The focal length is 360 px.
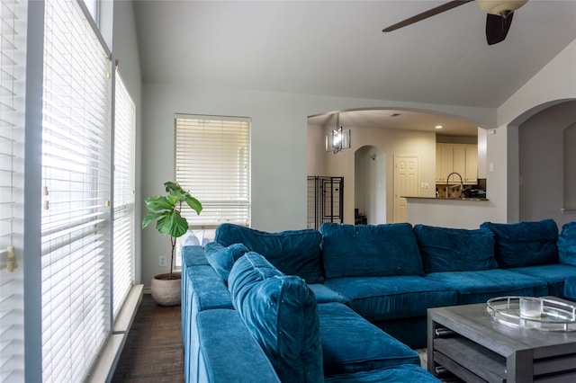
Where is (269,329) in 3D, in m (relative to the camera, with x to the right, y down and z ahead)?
(-0.05, 0.38, 0.99)

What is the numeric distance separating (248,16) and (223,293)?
9.55ft

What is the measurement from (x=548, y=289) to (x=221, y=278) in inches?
106

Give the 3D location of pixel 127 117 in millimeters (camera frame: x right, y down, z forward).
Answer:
(-1490, -689, 3312)

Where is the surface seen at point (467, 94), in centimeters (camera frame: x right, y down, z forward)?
(251, -135, 499)

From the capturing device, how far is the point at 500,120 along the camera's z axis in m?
5.34

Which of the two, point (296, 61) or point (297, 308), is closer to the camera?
point (297, 308)

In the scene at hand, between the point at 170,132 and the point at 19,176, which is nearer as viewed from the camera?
the point at 19,176

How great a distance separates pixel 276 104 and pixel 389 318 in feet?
9.90

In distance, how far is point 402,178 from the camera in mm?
8188

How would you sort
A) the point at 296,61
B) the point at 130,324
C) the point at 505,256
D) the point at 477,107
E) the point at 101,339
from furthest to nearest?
the point at 477,107
the point at 296,61
the point at 505,256
the point at 130,324
the point at 101,339

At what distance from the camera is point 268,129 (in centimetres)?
454

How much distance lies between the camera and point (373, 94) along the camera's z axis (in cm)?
484

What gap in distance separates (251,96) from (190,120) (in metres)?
0.81

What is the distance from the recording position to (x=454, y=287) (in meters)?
2.64

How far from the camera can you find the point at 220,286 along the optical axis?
162 cm

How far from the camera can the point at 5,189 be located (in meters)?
1.05

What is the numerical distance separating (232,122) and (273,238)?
2245 mm

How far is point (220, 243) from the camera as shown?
2.51m

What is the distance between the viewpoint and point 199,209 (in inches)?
146

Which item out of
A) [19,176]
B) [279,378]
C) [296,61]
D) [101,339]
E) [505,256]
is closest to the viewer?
[279,378]

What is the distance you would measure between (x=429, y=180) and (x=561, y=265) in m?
5.13

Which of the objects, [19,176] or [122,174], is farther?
[122,174]
